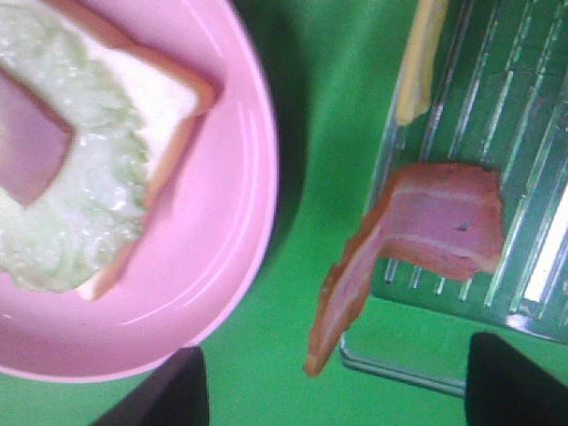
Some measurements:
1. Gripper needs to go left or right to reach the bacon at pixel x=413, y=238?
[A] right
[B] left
[A]
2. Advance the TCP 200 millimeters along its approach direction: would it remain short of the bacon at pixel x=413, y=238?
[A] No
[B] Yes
[A]
